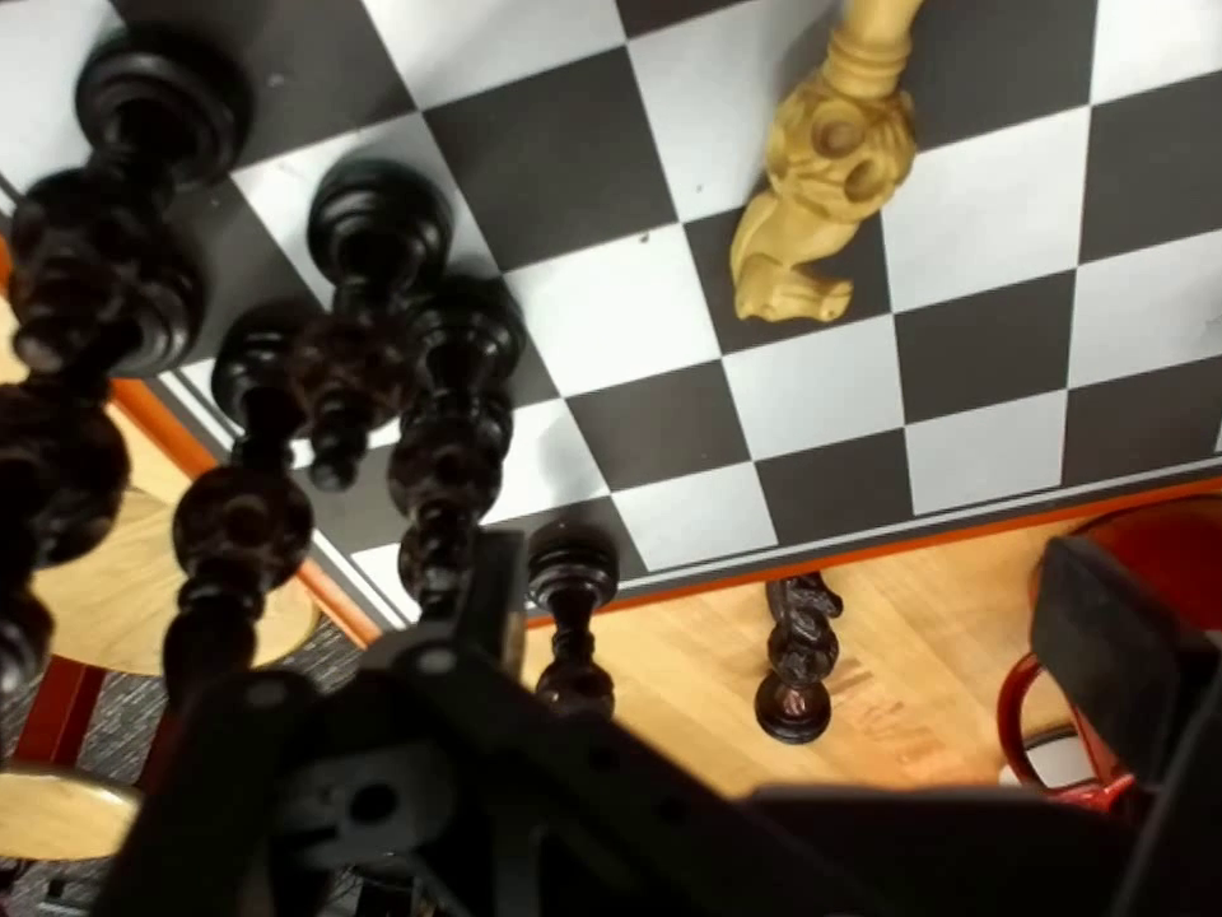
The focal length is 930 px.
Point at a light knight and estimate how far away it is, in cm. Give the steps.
Pixel: (833, 167)
Edges: (768, 138), (901, 182)
Span in pixels = √((901 - 768)² + (182 - 138)²) = 140 px
Actual span ≈ 2.3 cm
Depth = focal length · actual span / span in pixels = 930 · 2.3 / 140 = 15.3 cm
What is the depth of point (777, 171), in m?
0.163
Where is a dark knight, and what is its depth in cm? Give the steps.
Pixel: (801, 651)
Edges: (767, 653), (836, 661)
Span in pixels = √((836 - 767)² + (661 - 653)²) = 69 px
Actual span ≈ 2.4 cm
Depth = focal length · actual span / span in pixels = 930 · 2.4 / 69 = 32.3 cm
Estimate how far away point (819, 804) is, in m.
0.091
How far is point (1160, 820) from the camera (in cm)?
8.0
